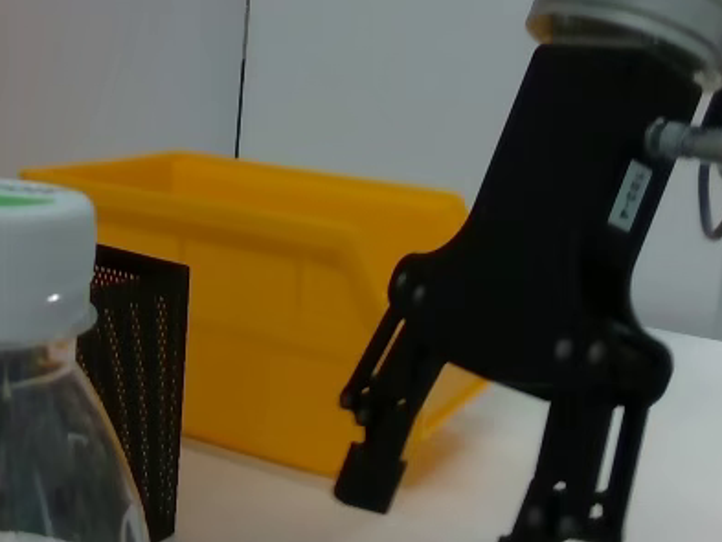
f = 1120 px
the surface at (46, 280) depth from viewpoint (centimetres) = 15.2
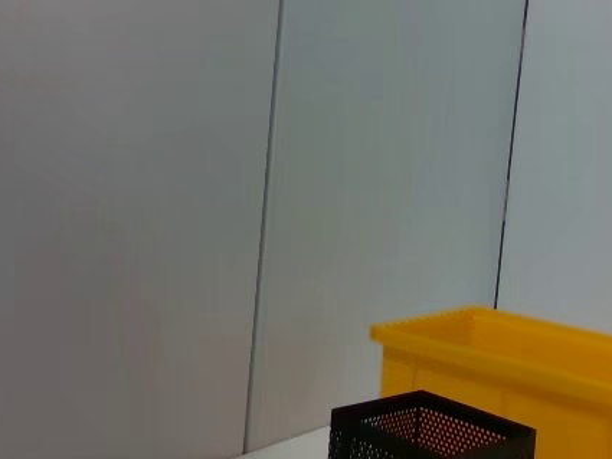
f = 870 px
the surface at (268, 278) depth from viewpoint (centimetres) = 66.5
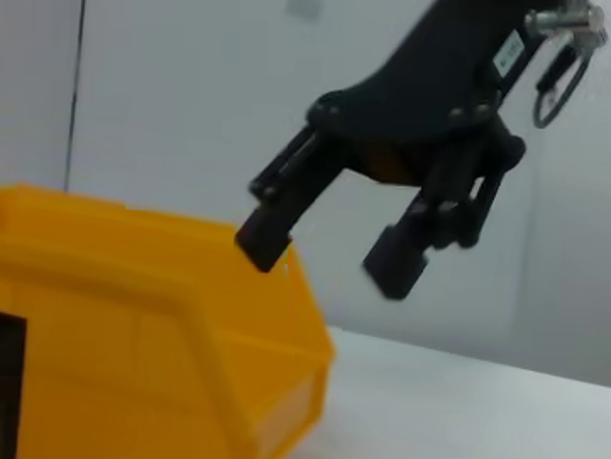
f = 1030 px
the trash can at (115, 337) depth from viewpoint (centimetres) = 45.9
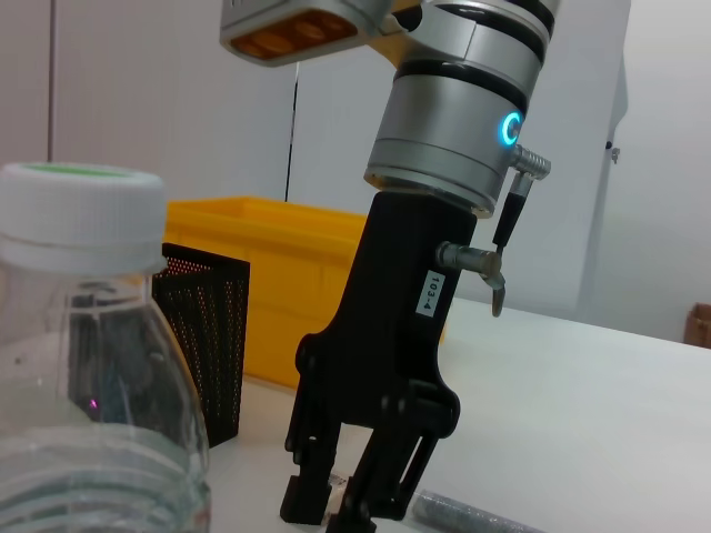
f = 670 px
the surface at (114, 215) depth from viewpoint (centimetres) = 12.6
